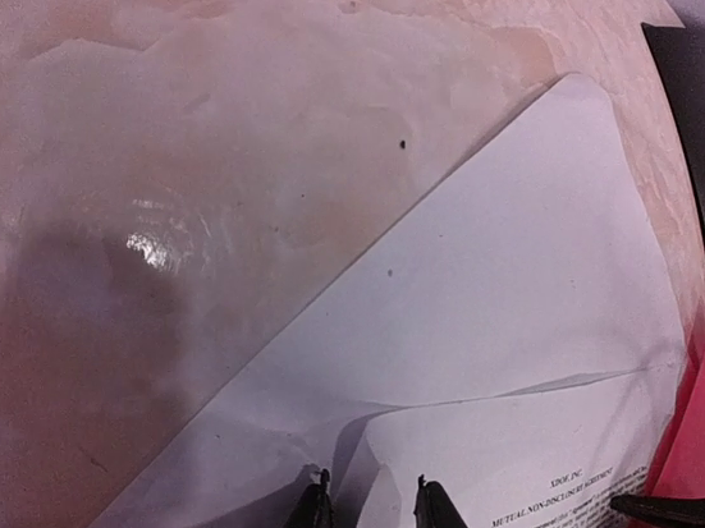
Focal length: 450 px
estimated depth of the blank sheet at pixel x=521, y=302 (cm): 13.2
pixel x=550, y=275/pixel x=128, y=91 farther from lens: pixel x=550, y=275
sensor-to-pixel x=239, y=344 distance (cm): 9.1
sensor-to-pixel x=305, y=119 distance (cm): 10.2
